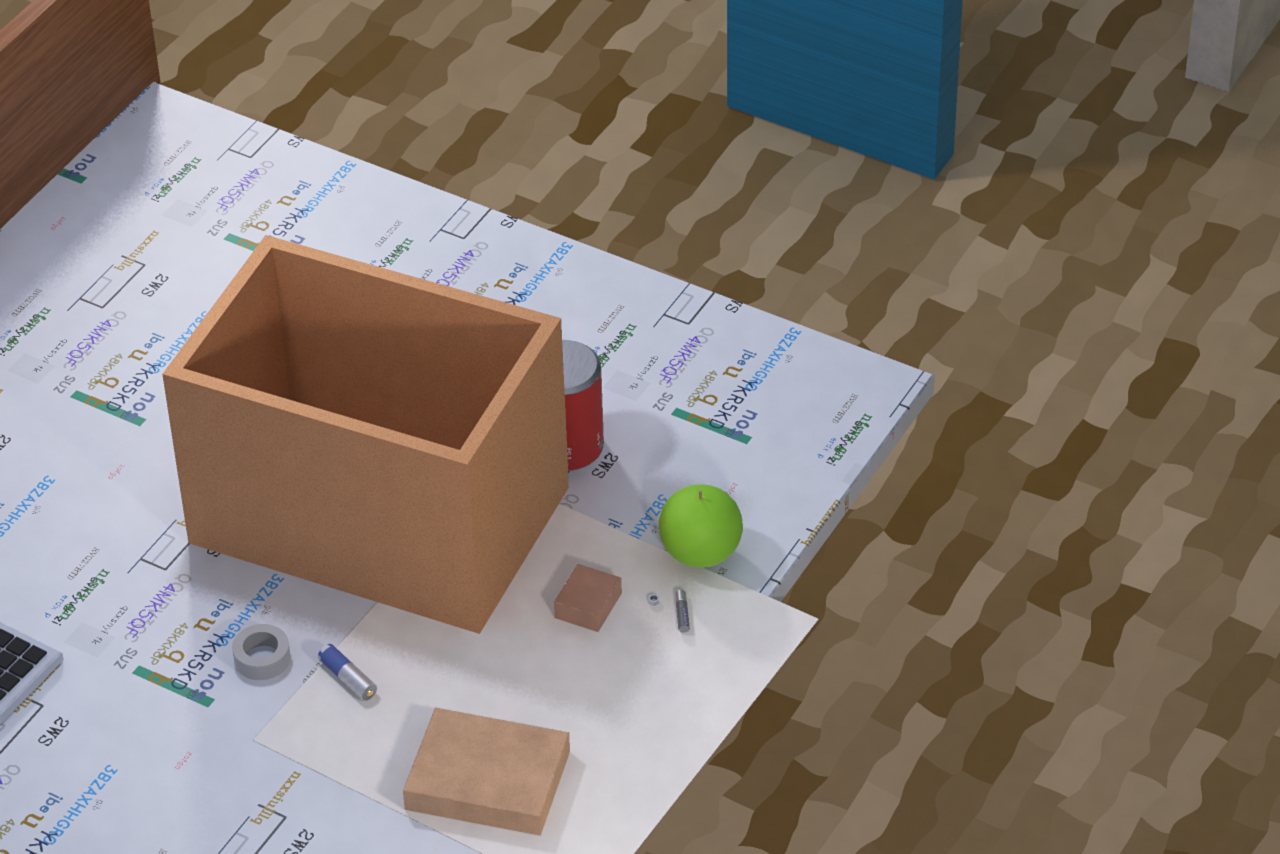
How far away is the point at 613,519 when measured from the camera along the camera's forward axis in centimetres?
336.6

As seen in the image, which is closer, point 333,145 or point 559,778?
point 559,778

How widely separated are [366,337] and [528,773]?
47.6 cm

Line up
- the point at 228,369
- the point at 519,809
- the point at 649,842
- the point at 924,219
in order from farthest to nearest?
the point at 924,219 > the point at 649,842 > the point at 228,369 > the point at 519,809

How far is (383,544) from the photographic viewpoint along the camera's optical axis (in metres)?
3.234

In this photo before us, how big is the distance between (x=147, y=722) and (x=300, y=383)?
1.310ft

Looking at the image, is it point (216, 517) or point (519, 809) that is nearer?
point (519, 809)

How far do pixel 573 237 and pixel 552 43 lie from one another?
15.94 inches

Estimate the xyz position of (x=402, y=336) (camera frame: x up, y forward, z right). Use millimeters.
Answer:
(84, 3324, -220)

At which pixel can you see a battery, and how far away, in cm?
(682, 611), 326.7 cm

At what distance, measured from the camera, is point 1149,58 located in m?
4.939

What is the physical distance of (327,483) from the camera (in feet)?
10.521

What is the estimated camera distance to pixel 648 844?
3.983 m

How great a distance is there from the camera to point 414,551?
3.222 meters

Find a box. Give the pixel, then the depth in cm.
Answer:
(487, 771), 311.5 cm

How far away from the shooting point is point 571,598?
3.264 m

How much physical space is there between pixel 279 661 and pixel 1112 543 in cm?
139.2

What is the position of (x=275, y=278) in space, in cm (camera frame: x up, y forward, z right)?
(13.8, 334.1, -33.9)

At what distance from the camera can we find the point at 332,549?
326.9 centimetres
